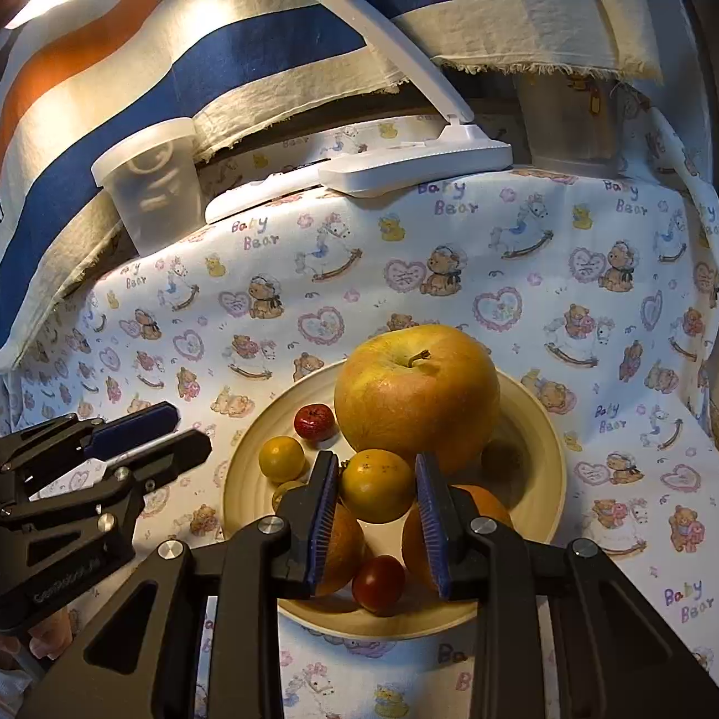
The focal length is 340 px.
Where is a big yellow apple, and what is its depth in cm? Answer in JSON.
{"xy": [412, 390], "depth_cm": 14.3}
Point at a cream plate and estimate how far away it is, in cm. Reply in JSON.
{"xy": [532, 488], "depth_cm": 16.0}
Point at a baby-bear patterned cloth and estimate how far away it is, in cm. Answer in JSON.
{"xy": [590, 288], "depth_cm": 19.9}
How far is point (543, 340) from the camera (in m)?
0.23
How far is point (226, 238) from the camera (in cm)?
21.4
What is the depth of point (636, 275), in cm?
18.4
